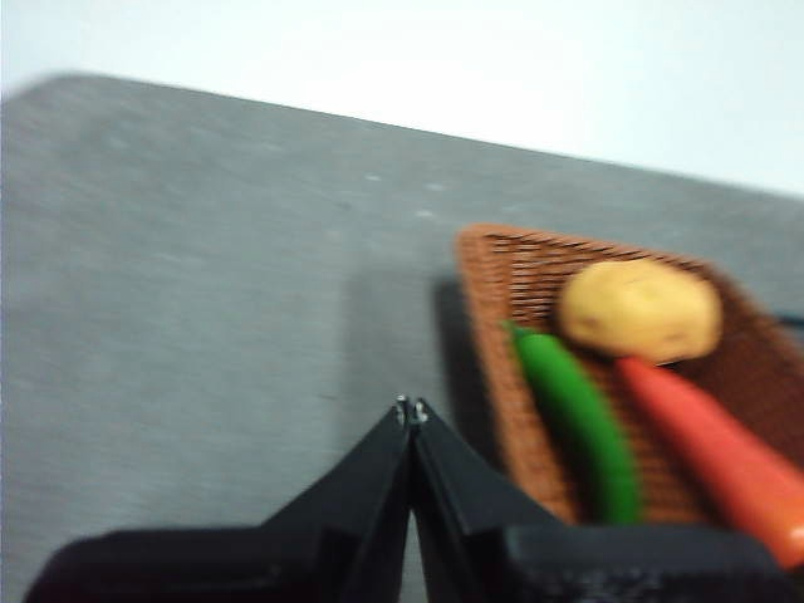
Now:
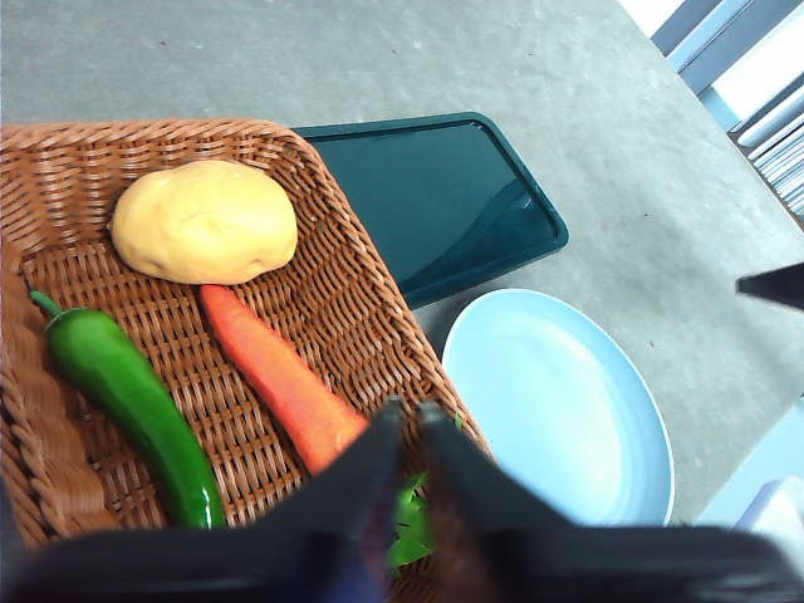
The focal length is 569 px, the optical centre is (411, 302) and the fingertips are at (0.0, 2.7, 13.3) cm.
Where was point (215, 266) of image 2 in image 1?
[643, 328]
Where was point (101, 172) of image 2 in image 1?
[554, 270]
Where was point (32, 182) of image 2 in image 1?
[509, 265]
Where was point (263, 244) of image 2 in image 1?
[688, 315]
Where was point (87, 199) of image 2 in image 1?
[540, 288]
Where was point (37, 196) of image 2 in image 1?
[509, 277]
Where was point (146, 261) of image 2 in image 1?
[582, 323]
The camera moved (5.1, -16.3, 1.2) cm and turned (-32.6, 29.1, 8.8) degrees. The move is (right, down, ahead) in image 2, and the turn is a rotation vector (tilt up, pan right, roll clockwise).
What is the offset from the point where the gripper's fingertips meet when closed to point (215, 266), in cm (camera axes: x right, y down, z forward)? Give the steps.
Same point in image 1: (643, 328)
Lens distortion: small
With the camera's turn undone = (643, 328) rotated by (32.6, -29.1, -8.8) degrees = (320, -39)
Disparity in y = -39 − 266 = -305 px
Pixels from centre = -39 − 302 = -341 px
Depth = (focal length × move down − pixels from centre × move ahead) / disparity = (569 × (-16.3) − (-341) × 1.2) / (-305) = (-9274.7 − (-409.2)) / (-305) = -8865.5 / (-305) = 29.1 cm
Right of the camera = (x − centre x) × depth / focal length = (215 − 411) × 29.1 / 569 = -10.0 cm
Down from the camera = (y − centre y) × depth / focal length = (266 − 302) × 29.1 / 569 = -1.8 cm
Offset = (right, down, depth) − fingertips = (-10.0, -1.8, 29.1) − (0.0, 2.7, 13.3) = (-10.0, -4.5, 15.8) cm
If I closed now, would that point be between the fingertips? no
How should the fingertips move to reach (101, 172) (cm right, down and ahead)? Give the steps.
Same point in image 1: (554, 270)
Lens distortion: small
With the camera's turn undone = (554, 270) rotated by (32.6, -29.1, -8.8) degrees = (210, -121)
Disparity in y = -121 − 172 = -293 px
Pixels from centre = -121 − 302 = -423 px
Depth = (focal length × move down − pixels from centre × move ahead) / disparity = (569 × (-16.3) − (-423) × 1.2) / (-293) = (-9274.7 − (-507.6)) / (-293) = -8767.1 / (-293) = 29.9 cm
Right of the camera = (x − centre x) × depth / focal length = (101 − 411) × 29.9 / 569 = -16.3 cm
Down from the camera = (y − centre y) × depth / focal length = (172 − 302) × 29.9 / 569 = -6.8 cm
Offset = (right, down, depth) − fingertips = (-16.3, -6.8, 29.9) − (0.0, 2.7, 13.3) = (-16.3, -9.5, 16.6) cm
If I closed now, would that point be between the fingertips? no
